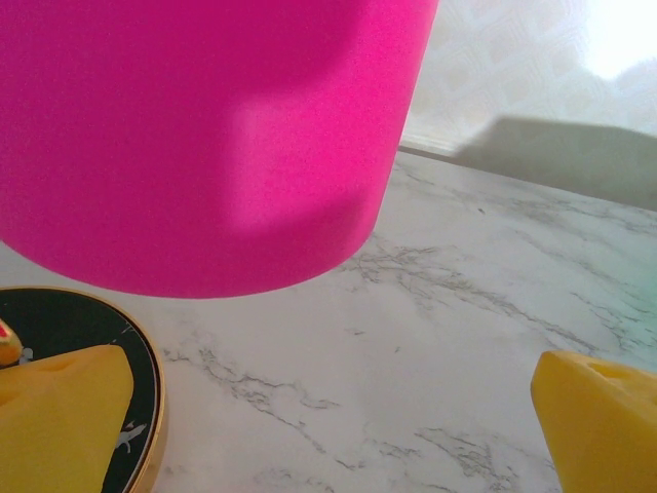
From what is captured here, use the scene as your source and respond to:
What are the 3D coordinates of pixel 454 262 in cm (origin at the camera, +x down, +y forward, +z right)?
(1.4, 31.5, 10.0)

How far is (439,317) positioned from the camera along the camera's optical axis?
0.266m

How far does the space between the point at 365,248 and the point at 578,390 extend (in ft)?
0.779

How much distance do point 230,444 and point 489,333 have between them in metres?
0.173

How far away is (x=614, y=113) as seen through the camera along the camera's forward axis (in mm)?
411

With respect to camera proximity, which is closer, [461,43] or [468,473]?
[468,473]

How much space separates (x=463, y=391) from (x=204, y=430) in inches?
5.46

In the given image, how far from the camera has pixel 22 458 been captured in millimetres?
65

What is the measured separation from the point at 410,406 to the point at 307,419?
55mm

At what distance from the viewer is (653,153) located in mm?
426

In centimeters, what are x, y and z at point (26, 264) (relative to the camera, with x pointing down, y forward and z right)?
(1.2, 25.2, -19.1)

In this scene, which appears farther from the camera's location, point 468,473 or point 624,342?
point 624,342

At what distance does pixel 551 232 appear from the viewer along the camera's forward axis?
371 mm

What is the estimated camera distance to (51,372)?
3.06 inches

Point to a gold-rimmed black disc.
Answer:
[83,329]

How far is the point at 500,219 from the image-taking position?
0.377 meters

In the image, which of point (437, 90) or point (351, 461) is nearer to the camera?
point (351, 461)

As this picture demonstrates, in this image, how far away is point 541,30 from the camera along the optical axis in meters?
0.382

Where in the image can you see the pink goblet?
(196, 135)
